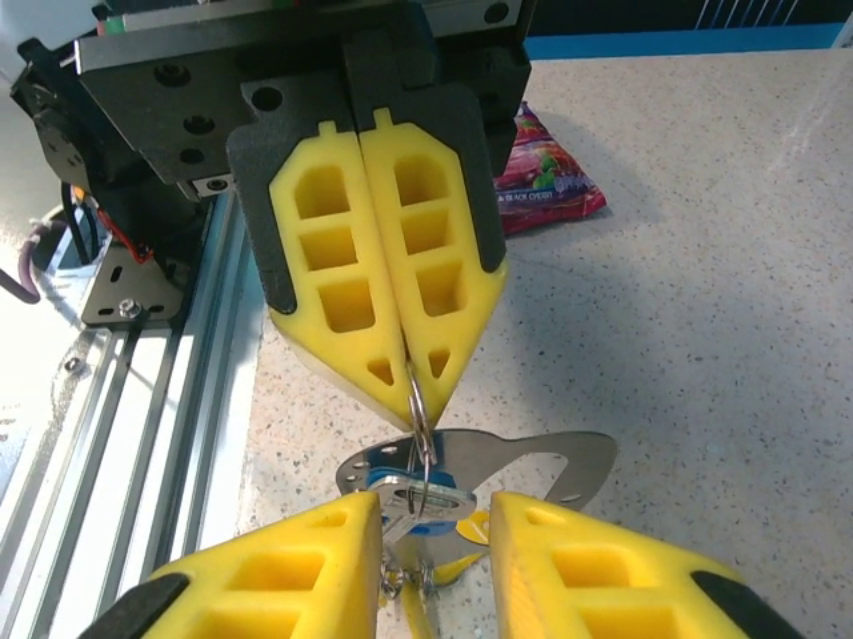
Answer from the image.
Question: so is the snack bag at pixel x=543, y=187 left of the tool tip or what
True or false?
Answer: false

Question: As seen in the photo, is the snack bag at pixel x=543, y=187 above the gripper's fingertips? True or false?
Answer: true

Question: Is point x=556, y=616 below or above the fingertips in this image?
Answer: below

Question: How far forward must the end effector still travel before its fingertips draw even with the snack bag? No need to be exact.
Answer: 35 cm

